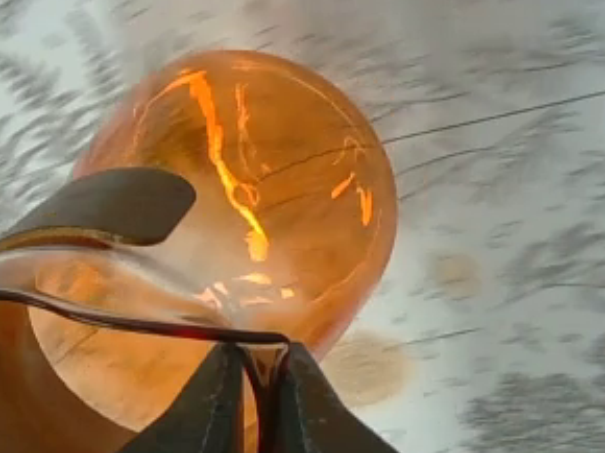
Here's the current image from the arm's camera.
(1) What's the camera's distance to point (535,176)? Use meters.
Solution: Looks like 0.262 meters.
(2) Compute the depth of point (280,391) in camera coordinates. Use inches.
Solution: Looks like 5.2 inches.
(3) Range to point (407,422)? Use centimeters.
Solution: It's about 29.9 centimeters away.
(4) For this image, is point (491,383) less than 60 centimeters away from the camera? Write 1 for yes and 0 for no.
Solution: 1
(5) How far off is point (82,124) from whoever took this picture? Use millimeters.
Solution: I'd estimate 281 millimeters.
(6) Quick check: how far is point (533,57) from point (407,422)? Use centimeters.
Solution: It's about 13.5 centimeters.
